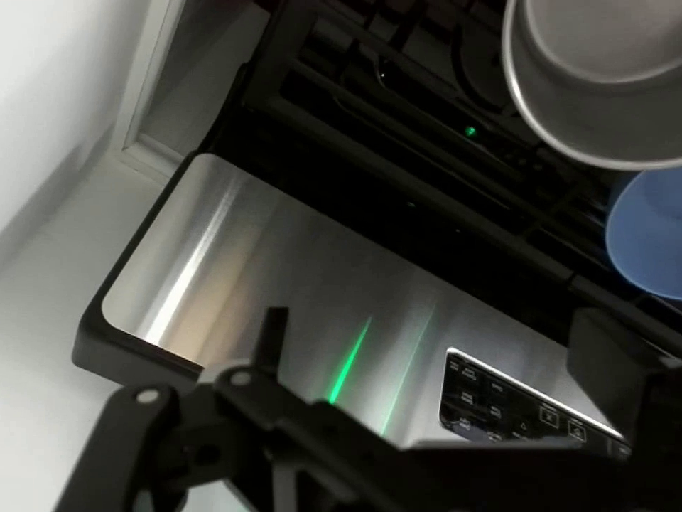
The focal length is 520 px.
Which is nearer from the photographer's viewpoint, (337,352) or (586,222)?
(337,352)

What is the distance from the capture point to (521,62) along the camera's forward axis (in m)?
0.328

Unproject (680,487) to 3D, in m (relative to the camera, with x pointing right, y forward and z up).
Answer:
(0.048, 0.075, -0.033)

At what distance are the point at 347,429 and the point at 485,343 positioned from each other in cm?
38.1

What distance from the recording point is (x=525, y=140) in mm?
450

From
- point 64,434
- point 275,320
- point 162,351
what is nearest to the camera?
point 275,320

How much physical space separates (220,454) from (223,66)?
0.614m

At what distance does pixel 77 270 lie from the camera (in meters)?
0.432

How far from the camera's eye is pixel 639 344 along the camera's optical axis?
0.130 m

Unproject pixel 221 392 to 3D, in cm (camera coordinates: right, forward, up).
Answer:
(-2.5, 10.9, -2.9)

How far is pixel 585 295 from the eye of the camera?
523 mm

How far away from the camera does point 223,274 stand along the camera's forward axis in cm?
35.4

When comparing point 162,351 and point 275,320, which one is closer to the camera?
point 275,320

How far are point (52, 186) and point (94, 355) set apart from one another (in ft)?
0.566

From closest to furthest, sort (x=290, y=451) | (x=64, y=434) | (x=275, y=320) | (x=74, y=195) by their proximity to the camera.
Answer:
(x=290, y=451)
(x=275, y=320)
(x=64, y=434)
(x=74, y=195)

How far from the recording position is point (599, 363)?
0.467 feet

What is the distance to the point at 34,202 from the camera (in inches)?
15.45

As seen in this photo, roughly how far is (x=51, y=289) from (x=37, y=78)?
182 mm

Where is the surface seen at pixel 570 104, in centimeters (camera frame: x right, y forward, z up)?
(15.8, 36.4, 10.4)

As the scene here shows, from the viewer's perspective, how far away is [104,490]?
0.263 feet

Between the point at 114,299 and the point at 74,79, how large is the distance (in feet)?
0.512

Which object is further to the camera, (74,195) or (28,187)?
(74,195)

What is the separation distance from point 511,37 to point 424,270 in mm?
203
